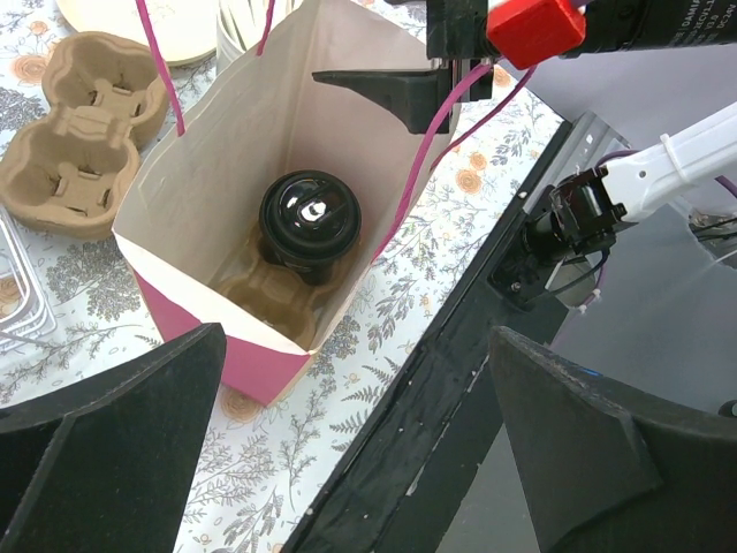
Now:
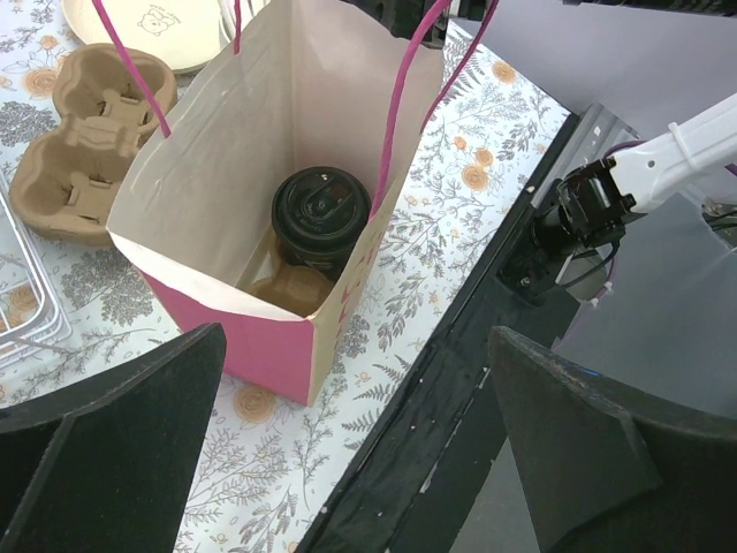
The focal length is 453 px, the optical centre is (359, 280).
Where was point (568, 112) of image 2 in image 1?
[561, 119]
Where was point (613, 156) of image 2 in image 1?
[605, 165]
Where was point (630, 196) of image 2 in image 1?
[621, 205]
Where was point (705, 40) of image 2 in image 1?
[696, 54]
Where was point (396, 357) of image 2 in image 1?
[386, 359]
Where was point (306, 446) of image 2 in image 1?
[294, 447]
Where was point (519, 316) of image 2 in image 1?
[509, 320]
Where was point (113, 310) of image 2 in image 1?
[99, 305]
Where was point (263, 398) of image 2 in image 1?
[250, 397]
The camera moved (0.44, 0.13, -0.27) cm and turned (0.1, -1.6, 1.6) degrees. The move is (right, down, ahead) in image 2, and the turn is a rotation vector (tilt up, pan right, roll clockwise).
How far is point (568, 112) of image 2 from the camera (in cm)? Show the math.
Match in image 1: (561, 119)
Lens distortion: small
Without the rotation = (561, 119) rotated by (-0.1, 1.6, -1.6) degrees = (572, 112)
Parallax in x = 572 - 568 = 4 px, too small to triangulate
Depth: about 71.5 cm
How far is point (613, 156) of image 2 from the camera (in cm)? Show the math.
Match in image 1: (605, 165)
Lens distortion: small
Without the rotation = (605, 165) rotated by (-0.1, 1.6, -1.6) degrees = (618, 157)
Parallax in x = 618 - 613 = 5 px, too small to triangulate
Depth: about 47.1 cm
